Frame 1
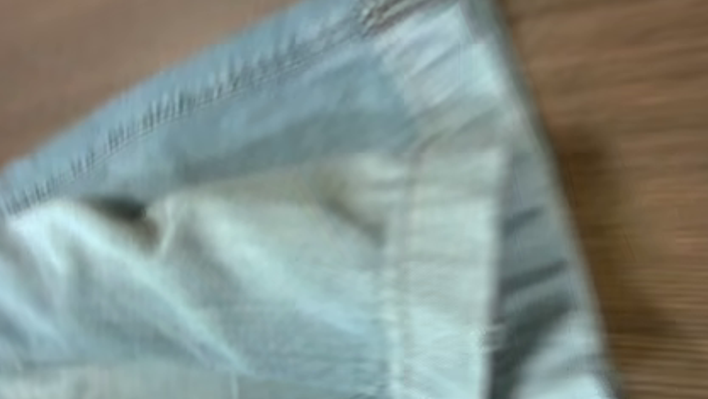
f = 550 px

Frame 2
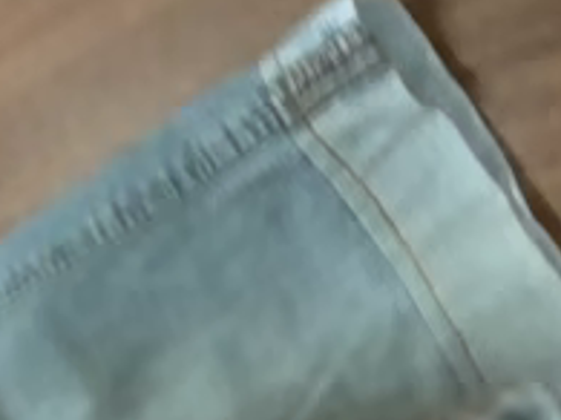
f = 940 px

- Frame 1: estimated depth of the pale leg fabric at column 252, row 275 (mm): 220
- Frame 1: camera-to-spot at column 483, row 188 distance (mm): 182
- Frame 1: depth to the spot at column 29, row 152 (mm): 325
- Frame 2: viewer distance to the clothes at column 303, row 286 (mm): 245
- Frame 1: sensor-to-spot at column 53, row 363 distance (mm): 293
